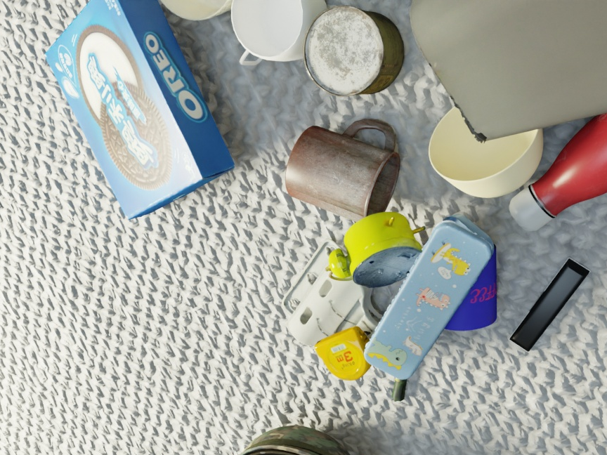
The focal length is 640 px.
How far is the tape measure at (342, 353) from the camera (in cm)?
76.8
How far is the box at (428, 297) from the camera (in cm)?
68.4
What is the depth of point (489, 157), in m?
0.634
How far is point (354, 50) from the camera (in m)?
0.658
